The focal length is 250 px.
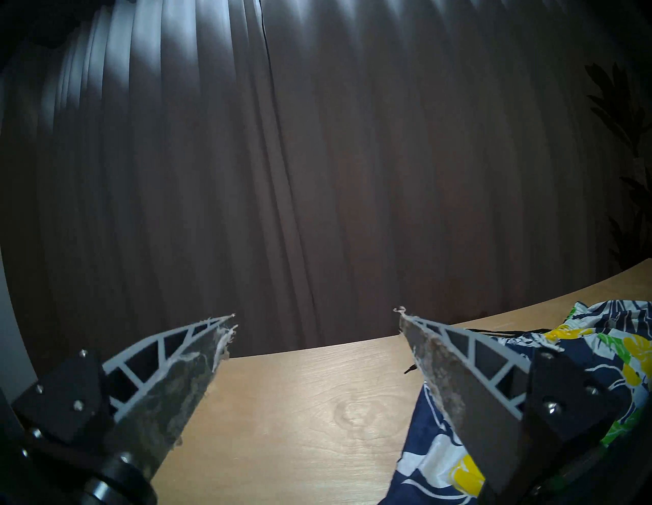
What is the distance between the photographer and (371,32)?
99.7 cm

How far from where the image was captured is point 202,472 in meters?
0.23

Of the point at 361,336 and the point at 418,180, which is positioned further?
the point at 361,336

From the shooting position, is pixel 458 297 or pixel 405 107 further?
pixel 458 297

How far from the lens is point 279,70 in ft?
3.37

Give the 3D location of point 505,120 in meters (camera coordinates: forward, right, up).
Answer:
(0.966, 0.815, 0.585)

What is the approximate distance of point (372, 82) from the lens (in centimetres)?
102.4

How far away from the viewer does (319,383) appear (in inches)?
14.21

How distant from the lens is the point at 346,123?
1052mm

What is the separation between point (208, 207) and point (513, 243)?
1401 mm

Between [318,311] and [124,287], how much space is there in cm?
102.9

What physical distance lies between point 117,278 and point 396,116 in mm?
1593

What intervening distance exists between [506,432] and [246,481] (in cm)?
28.3

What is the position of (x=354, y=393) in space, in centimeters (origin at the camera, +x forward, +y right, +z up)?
(32.8, 4.3, -19.6)

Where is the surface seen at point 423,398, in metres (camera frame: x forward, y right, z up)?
(0.264, 0.115, -0.169)

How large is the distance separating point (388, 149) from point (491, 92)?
21.76 inches

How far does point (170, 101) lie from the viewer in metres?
1.06

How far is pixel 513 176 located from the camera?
99.4 cm

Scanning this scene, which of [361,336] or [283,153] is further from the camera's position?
[361,336]

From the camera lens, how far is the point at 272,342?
1161 mm

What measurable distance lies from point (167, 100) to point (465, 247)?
5.124ft
